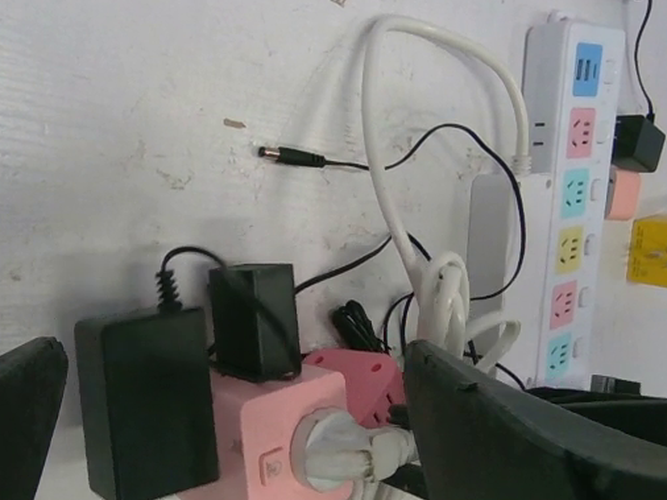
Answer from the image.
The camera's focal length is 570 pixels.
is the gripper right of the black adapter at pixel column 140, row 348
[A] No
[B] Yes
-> B
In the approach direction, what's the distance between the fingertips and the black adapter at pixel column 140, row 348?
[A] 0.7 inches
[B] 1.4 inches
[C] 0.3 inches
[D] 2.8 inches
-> B
